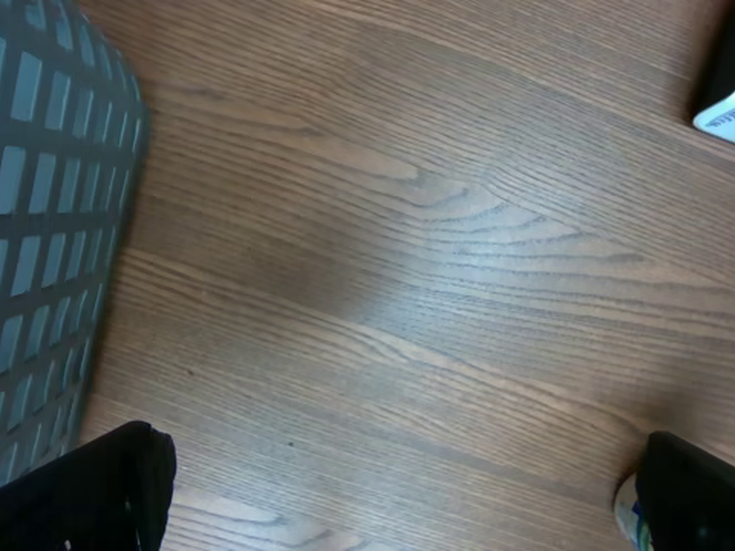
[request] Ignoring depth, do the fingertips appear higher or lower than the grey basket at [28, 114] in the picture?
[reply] lower
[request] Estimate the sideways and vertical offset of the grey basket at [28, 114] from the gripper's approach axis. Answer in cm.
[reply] left: 14.1 and up: 4.5
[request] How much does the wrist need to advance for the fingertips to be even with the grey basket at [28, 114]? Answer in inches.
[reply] 4.9
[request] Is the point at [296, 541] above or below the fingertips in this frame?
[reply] below
